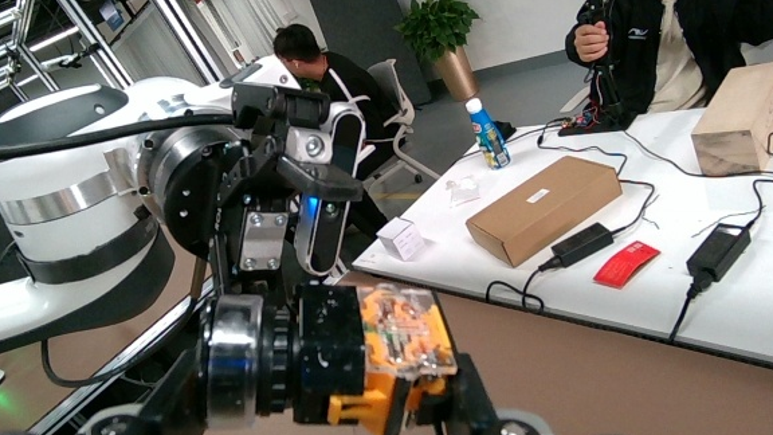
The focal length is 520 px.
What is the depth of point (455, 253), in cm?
118.9
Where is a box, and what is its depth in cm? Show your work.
Location: (569, 191)
Edge pixels: (484, 247), (607, 166)
Size in pixels = sqrt((607 - 484)^2 + (247 - 166)^2) = 147 px
Physical size: about 30.6 cm
Depth = focal length * physical size / size in pixels = 520 * 30.6 / 147 = 108.2 cm
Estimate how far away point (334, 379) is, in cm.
13.2
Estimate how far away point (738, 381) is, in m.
0.641
